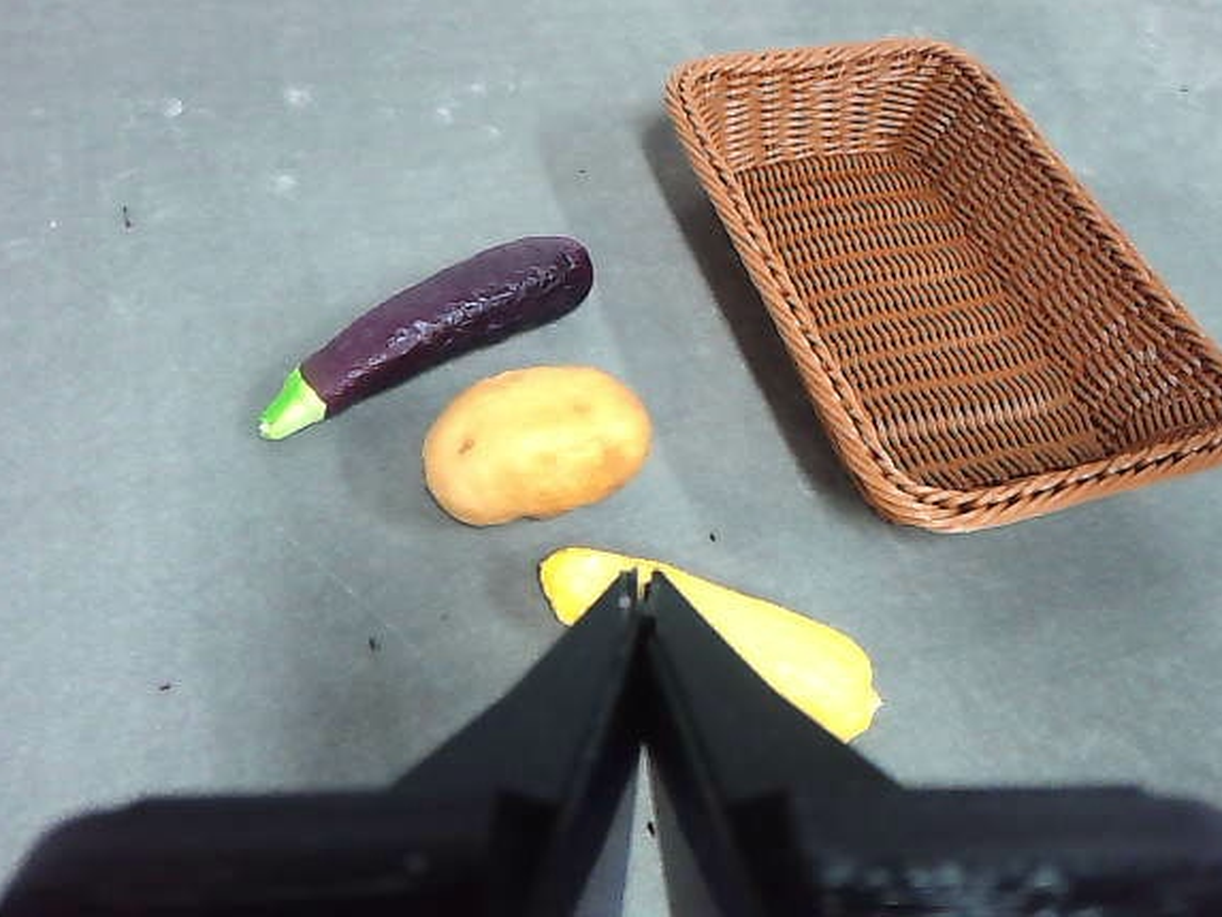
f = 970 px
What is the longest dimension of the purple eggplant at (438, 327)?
roughly 0.158 m
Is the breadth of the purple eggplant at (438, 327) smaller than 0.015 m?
no
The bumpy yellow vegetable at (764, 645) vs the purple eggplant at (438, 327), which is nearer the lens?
the bumpy yellow vegetable
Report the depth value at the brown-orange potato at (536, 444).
roughly 0.379 m
